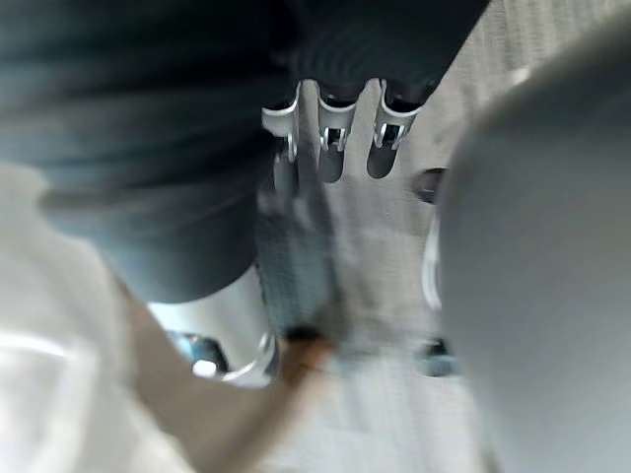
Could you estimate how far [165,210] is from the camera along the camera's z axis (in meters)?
0.095

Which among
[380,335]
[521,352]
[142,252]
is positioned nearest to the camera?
[142,252]

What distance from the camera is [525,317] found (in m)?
0.146

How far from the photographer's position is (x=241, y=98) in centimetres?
6.2

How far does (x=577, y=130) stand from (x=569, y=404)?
0.401 feet

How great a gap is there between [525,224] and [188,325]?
0.167m

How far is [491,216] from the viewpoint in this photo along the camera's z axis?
0.517 feet

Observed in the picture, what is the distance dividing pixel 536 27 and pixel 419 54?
23.52 inches

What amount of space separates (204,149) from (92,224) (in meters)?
0.052

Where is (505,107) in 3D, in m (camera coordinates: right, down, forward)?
(0.106, -0.075, 0.159)

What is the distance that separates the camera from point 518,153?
145 mm

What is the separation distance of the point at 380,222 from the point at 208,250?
556 mm

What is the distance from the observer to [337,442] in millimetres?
827

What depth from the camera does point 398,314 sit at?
675 millimetres

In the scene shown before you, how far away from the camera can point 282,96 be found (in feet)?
0.224

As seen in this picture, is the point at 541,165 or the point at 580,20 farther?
the point at 580,20

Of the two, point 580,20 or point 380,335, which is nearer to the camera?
point 580,20

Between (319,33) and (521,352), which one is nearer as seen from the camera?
(319,33)

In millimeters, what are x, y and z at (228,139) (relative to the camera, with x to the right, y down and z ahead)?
(-19, -25, 70)

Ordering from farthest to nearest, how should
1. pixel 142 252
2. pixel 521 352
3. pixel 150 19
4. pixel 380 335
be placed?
pixel 380 335, pixel 521 352, pixel 142 252, pixel 150 19

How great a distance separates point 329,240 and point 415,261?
7.61 inches

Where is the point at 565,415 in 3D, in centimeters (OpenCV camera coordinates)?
(11.8, 7.7, 13.5)

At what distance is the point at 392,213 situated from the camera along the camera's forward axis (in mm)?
619
